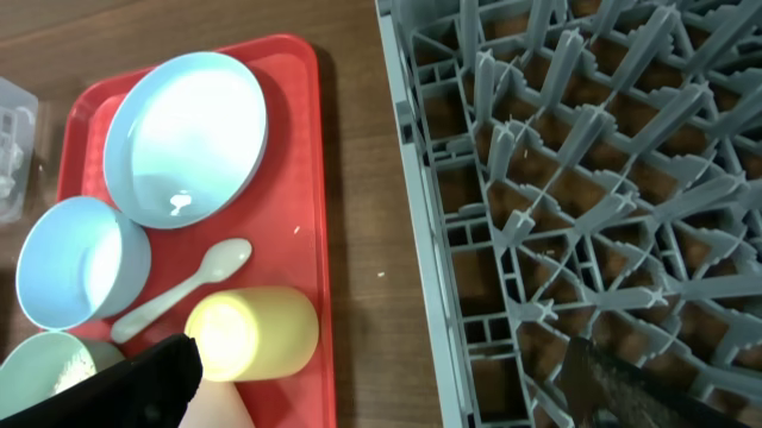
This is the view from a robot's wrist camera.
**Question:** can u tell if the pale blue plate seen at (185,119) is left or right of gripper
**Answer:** left

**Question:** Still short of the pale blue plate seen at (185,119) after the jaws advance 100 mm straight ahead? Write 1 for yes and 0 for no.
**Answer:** 1

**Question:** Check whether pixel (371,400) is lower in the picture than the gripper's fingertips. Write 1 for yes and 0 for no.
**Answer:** 1

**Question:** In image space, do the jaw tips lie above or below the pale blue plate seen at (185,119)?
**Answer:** below

